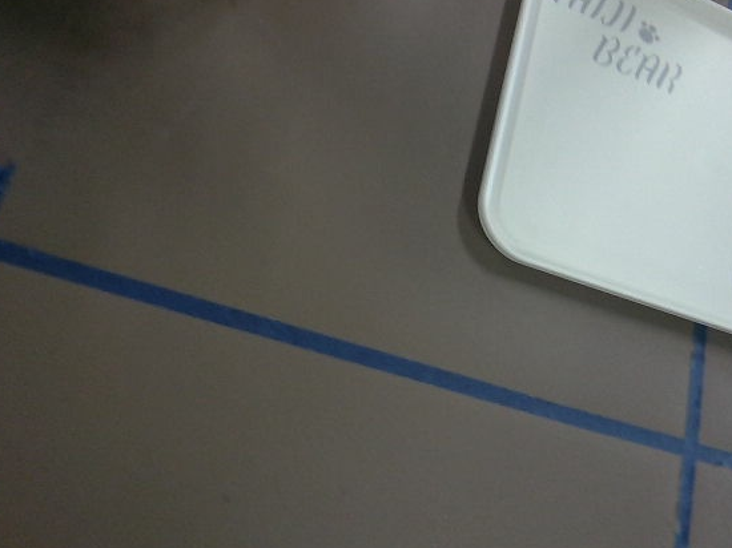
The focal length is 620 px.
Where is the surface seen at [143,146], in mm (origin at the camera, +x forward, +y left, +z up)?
(317, 113, 65)

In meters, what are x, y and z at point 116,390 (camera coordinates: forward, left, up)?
(0.293, 0.116, -0.054)

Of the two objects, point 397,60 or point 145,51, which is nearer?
point 145,51

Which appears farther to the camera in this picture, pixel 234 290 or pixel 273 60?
pixel 273 60

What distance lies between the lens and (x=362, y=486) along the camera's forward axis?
12.27 inches

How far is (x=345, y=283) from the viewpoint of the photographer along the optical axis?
32.5 cm

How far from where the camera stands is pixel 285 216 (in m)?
0.33

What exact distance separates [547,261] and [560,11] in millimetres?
165

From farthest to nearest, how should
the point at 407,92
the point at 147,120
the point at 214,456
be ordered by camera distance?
the point at 407,92
the point at 147,120
the point at 214,456

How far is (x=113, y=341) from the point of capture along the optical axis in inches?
11.68

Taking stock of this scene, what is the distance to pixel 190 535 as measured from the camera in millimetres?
290

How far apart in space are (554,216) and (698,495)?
186 mm

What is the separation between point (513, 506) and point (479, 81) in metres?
0.24

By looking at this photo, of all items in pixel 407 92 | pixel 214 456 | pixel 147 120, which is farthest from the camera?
pixel 407 92

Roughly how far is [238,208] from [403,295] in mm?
98

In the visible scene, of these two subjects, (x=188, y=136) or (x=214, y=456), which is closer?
(x=214, y=456)

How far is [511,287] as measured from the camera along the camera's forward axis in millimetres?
347

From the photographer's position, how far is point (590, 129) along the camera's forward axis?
375 millimetres

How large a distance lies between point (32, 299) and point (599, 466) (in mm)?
307

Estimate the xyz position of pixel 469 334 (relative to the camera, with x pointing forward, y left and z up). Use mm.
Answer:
(337, -56, -33)

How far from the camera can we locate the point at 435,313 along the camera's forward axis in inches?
13.14

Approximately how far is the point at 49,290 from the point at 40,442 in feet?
0.23

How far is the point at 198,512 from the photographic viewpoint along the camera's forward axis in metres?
0.29
